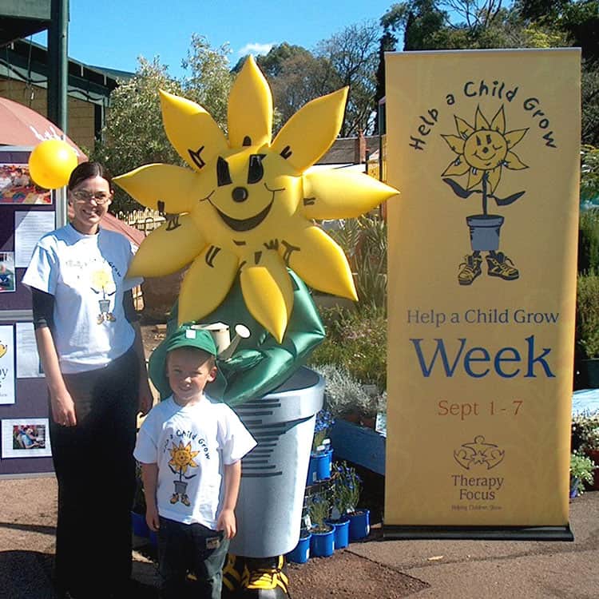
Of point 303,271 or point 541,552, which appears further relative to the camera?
point 541,552

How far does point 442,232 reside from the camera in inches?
149

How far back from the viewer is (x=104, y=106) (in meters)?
22.7

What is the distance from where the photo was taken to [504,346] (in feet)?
12.6

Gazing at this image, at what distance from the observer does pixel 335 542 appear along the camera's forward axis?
160 inches

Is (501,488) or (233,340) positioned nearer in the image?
(233,340)

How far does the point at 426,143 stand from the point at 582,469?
2265 mm

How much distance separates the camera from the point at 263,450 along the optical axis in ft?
10.7

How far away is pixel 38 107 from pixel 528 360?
67.1ft

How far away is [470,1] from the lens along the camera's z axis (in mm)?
39750

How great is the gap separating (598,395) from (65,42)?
15.9ft

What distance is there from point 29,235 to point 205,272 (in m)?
1.87

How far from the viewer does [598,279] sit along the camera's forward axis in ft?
23.3

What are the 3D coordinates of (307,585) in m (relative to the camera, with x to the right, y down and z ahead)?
(0.03, 1.27, 3.67)

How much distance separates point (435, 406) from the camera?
3.92m

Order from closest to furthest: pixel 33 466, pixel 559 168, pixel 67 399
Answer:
pixel 67 399, pixel 559 168, pixel 33 466

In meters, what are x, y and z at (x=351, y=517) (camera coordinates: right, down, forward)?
(0.26, 1.11, 4.20)

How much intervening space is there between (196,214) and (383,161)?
12.8 ft

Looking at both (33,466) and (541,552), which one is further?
(33,466)

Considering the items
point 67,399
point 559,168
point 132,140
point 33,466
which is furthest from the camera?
point 132,140

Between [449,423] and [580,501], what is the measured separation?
1.35 meters

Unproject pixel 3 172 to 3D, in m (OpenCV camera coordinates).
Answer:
(-1.73, -0.74, 4.82)

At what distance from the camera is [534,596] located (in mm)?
3557
